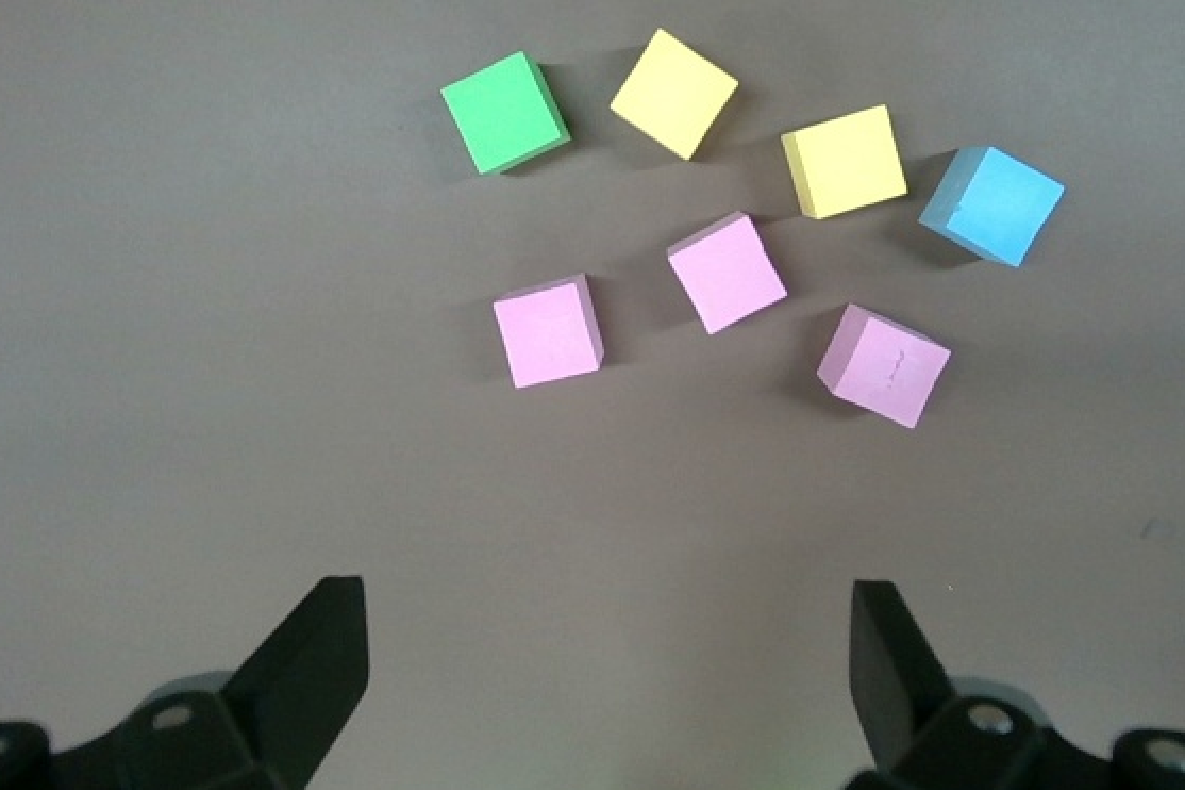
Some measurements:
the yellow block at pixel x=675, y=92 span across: 61 mm
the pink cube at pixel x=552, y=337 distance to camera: 565 mm
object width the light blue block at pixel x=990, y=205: 73 mm
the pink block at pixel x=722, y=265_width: 57 mm
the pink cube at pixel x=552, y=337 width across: 64 mm
